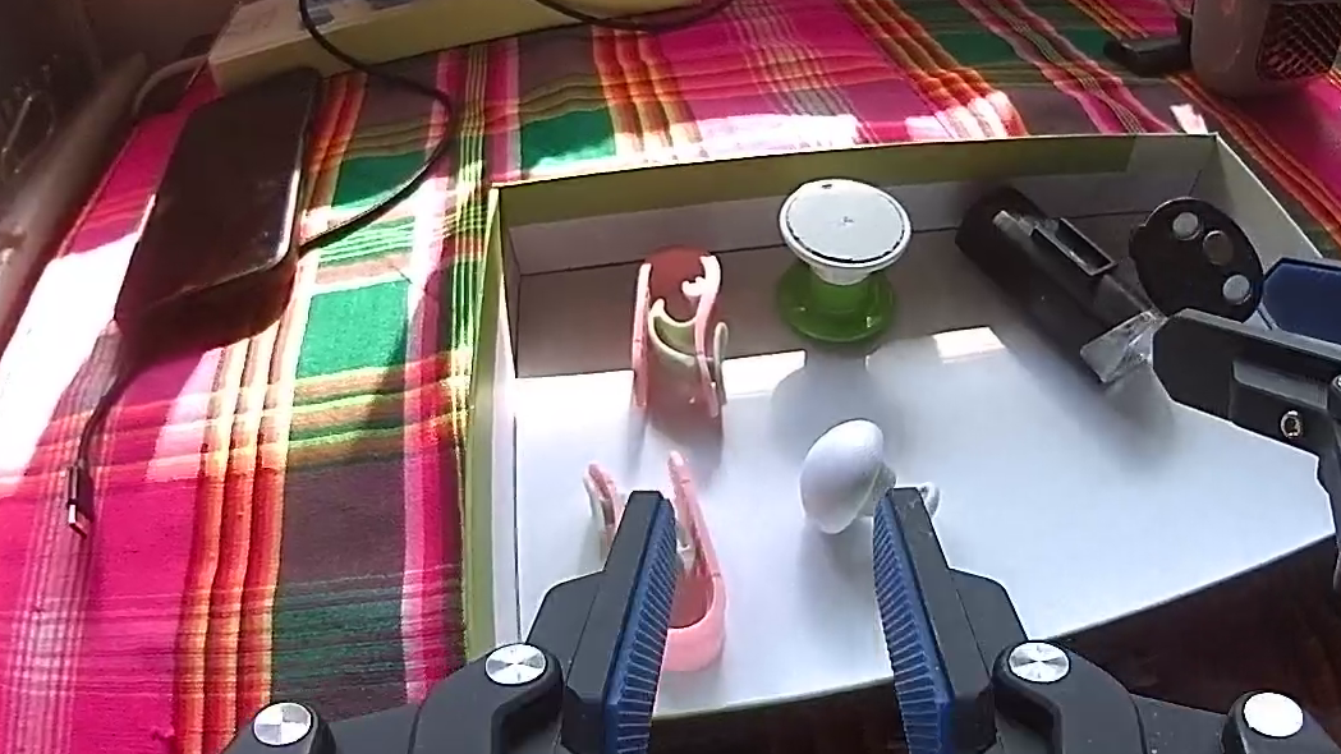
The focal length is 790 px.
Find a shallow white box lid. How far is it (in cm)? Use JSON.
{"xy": [1092, 493], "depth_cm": 18.6}
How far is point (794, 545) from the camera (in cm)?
17.5
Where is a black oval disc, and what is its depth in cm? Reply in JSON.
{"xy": [1201, 254], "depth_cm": 21.9}
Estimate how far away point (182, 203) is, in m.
0.24
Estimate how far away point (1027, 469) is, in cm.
19.1
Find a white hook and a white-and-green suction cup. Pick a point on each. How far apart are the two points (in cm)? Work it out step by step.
White hook: pixel (845, 474), depth ≈ 16.3 cm
White-and-green suction cup: pixel (843, 261), depth ≈ 19.4 cm
Gap in the image plane ≈ 4.7 cm
Depth gap = 19.4 - 16.3 = 3.1 cm
Straight-line distance = √(gap in the image plane² + depth gap²) = √(4.7² + 3.1²) = 5.6 cm
